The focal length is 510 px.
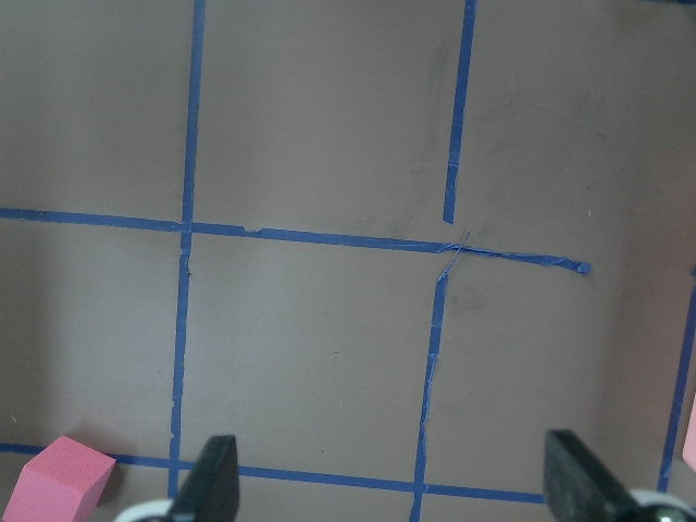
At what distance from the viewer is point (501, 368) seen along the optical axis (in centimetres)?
47.6

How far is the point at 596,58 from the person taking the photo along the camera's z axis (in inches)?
17.46

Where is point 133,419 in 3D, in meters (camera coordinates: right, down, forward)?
(-0.212, 0.154, 0.495)

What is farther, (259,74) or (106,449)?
(106,449)

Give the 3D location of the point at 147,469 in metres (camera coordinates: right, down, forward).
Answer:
(-0.200, 0.205, 0.500)

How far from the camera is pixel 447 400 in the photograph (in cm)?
48.1

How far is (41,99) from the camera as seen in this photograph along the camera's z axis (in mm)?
464

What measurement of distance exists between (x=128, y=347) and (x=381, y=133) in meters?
0.314

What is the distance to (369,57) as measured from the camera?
17.72 inches

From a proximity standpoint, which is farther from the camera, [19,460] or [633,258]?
[19,460]

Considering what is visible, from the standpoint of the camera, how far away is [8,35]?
0.459 m

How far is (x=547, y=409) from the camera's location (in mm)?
479

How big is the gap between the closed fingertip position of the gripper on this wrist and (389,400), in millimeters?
333

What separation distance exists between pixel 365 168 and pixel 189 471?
13.46 inches

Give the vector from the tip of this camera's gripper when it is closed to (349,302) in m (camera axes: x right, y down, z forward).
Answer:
(-0.012, -0.020, 0.314)

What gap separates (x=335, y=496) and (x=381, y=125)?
1.177ft

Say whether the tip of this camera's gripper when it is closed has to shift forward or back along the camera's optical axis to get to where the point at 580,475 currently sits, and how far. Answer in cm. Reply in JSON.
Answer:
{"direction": "back", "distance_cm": 3.8}

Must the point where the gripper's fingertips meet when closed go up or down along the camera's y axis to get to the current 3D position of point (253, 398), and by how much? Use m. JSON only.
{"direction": "down", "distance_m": 0.073}

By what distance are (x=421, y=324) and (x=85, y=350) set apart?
1.067 ft

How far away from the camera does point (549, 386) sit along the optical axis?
0.477m

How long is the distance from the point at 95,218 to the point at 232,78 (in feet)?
0.600

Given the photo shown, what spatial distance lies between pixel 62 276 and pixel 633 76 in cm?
55.6

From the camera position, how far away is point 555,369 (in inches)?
18.69

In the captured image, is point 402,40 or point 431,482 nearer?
point 402,40

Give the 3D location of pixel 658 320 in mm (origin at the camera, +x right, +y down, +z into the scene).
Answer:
(286, 53, 467)
